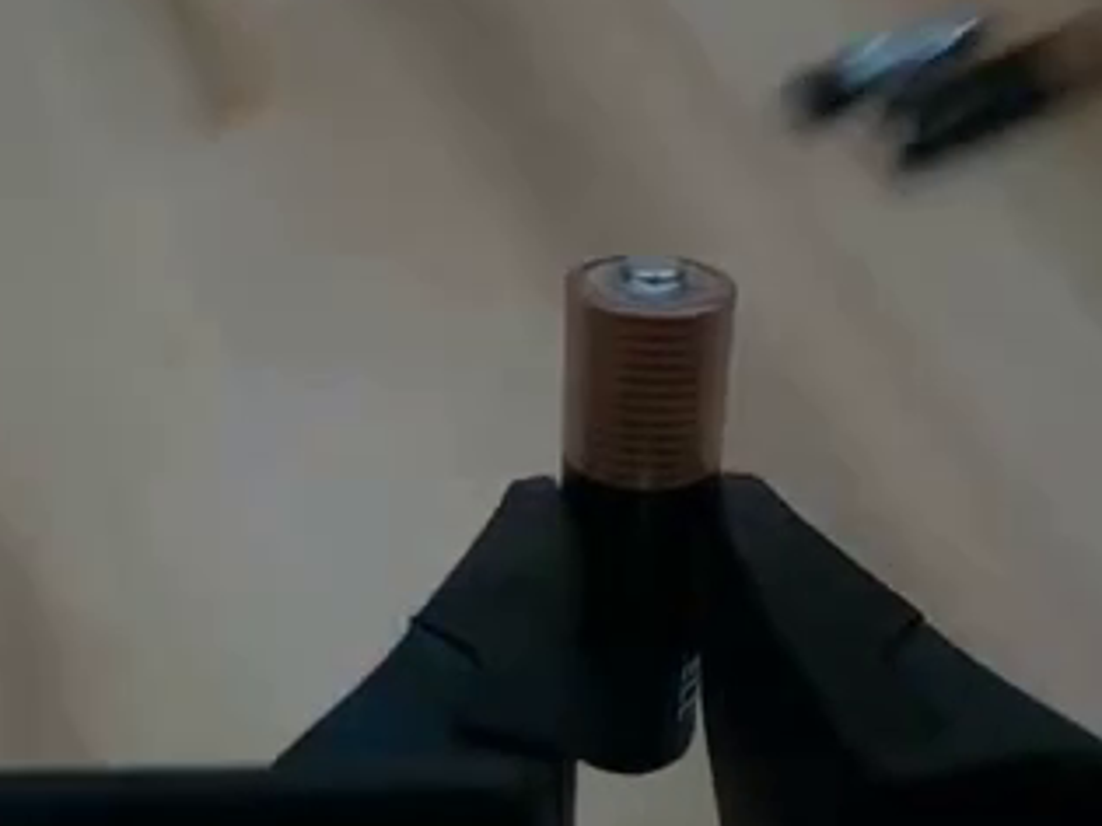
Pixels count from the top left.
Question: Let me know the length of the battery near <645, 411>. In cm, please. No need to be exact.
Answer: About 4 centimetres, I think.

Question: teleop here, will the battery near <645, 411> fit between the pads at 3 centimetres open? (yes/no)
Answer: Yes.

